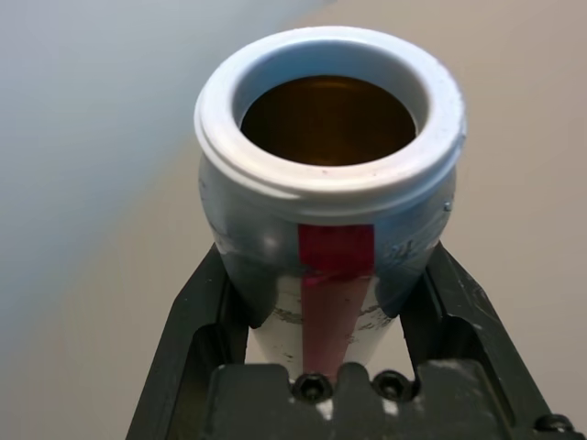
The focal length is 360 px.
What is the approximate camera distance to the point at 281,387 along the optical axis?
0.070m

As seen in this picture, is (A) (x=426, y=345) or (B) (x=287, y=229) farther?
(A) (x=426, y=345)

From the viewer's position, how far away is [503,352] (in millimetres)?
76

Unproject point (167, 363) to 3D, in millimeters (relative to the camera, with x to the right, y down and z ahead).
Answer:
(-28, 31, 79)

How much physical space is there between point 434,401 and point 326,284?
2.9 cm

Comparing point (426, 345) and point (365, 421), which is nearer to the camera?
point (365, 421)

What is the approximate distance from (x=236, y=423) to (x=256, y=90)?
0.069 meters

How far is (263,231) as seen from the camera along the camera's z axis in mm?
71

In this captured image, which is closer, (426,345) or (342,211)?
(342,211)

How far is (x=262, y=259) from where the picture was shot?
2.98 inches

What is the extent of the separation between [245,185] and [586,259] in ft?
0.719

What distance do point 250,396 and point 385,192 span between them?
0.149 feet

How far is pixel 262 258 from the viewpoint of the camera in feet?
0.247

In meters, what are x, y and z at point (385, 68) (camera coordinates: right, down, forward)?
(0.021, -0.034, 0.081)

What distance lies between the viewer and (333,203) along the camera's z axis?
0.205 ft

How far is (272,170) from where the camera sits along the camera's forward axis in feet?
0.210

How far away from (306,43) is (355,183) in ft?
0.130

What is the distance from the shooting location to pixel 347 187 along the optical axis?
0.201 ft

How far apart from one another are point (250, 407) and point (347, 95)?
74mm

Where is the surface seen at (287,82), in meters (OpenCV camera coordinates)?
(-0.001, -0.034, 0.087)

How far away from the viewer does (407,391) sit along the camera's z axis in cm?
6.9
